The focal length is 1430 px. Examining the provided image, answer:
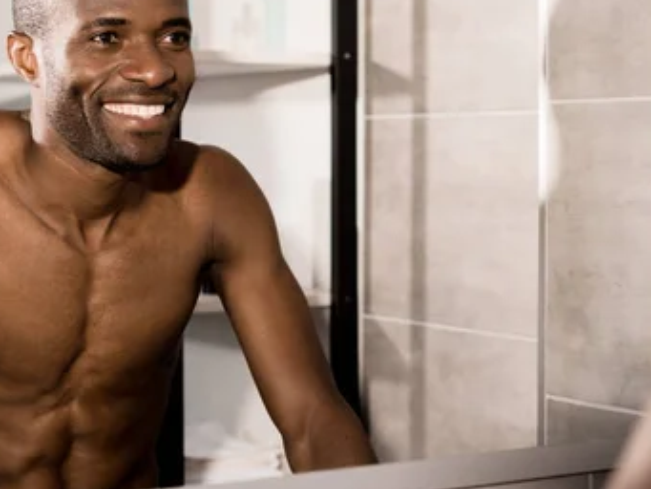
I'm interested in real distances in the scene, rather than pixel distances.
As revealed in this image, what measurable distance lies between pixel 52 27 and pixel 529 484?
580 mm

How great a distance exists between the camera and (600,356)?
133cm

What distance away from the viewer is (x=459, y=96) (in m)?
1.70

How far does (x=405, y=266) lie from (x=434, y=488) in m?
0.60

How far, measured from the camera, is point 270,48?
5.67 feet

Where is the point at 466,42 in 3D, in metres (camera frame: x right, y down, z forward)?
(0.17, -0.24, 1.68)

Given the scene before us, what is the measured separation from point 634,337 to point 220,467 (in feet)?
1.35

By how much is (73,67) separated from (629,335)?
0.56 meters

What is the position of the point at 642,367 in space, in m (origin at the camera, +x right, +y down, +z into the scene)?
(0.29, 0.11, 1.30)

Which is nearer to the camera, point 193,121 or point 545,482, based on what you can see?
point 545,482

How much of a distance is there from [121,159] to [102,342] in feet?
0.56

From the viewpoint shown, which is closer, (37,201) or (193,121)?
(37,201)

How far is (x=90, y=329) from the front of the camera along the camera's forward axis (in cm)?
133

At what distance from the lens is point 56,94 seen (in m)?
1.30

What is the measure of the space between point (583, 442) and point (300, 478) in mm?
347

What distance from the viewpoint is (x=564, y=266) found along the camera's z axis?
136 cm

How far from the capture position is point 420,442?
1526 mm

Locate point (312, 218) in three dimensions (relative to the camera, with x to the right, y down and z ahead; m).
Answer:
(-0.02, -0.03, 1.72)

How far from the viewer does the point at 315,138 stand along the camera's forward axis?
1.74 meters

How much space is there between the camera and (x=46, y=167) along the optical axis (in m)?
1.33

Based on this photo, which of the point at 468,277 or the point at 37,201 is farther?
the point at 468,277
